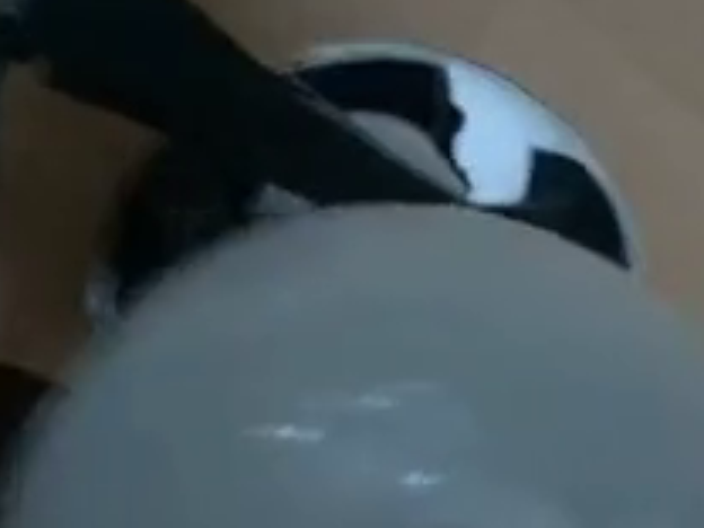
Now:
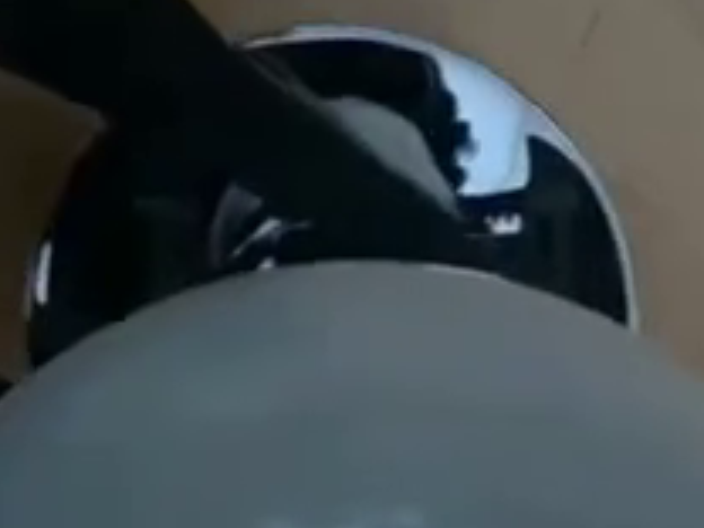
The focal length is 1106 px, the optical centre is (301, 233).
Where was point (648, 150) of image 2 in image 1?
[626, 195]
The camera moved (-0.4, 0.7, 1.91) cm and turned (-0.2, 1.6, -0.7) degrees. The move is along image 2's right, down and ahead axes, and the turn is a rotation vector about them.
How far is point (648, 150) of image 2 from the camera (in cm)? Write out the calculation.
Same point in image 1: (626, 195)
Lens distortion: small
Without the rotation = (626, 195) rotated by (0.2, -1.6, 0.7) degrees = (593, 195)
Parallax in x = 593 - 648 = -55 px
Pixels from centre = 593 - 301 = 292 px
Depth = (focal length * move right - pixels from centre * move ahead) / parallax = (1106 * (-0.4) - 292 * 1.91) / (-55) = (-442.4 - 557.72) / (-55) = -1000.12 / (-55) = 18.2 cm
